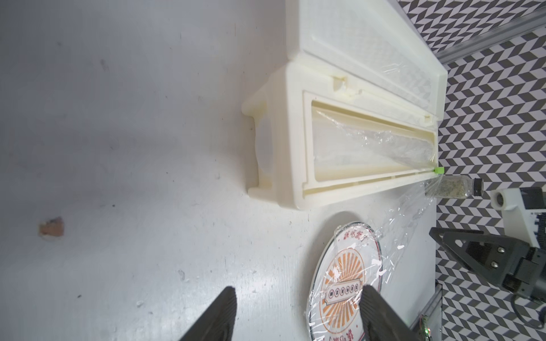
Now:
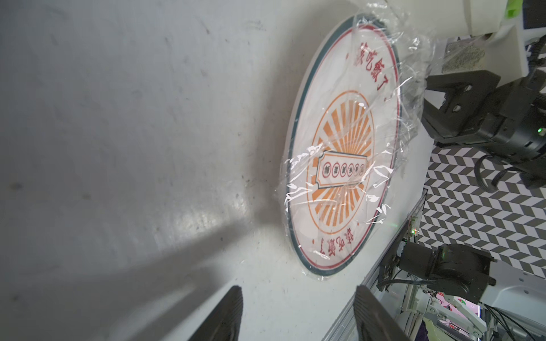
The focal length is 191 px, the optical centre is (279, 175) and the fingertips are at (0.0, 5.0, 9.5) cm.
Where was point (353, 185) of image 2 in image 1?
[351, 298]
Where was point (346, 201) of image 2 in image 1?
[346, 310]
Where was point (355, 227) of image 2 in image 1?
[355, 328]
